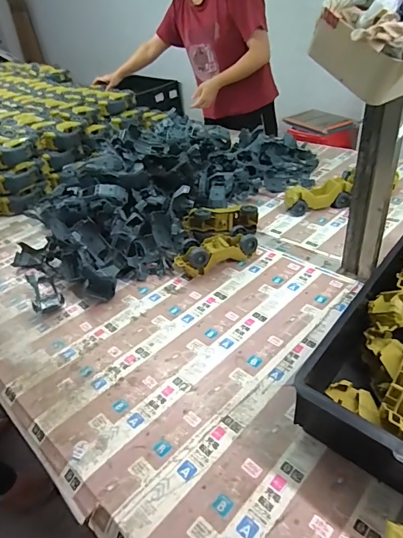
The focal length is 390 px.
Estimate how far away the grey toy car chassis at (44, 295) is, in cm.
79.7
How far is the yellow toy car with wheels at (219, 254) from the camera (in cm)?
82.7
